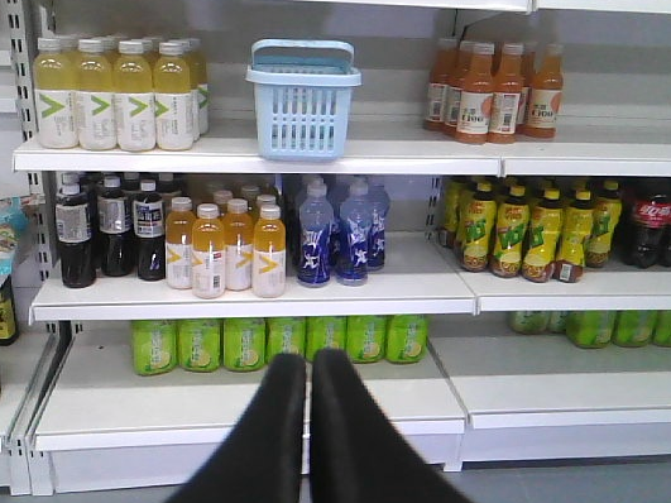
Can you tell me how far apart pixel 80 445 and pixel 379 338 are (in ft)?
2.26

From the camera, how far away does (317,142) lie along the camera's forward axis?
1095mm

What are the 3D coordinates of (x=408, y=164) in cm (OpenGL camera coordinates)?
(13.8, 16.2, -117.2)

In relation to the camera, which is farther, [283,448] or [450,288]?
[450,288]

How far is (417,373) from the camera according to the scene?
1487 mm

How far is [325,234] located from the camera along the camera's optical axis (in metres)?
1.28

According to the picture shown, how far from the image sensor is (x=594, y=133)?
1.46 m

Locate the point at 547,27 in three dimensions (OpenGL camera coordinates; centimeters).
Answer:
(49.0, 51.9, -146.2)

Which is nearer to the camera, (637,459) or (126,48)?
(126,48)

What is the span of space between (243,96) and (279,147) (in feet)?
1.27

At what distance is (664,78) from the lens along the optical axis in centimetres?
155.4

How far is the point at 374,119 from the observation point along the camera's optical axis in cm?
148.1

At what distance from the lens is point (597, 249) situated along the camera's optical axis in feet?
4.83

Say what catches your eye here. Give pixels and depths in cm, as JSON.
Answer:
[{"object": "pale blue slotted plastic basket", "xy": [301, 105], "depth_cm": 105.8}]

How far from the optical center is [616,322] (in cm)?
164.6

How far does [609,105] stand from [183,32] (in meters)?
1.03

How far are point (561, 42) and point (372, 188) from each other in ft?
1.93
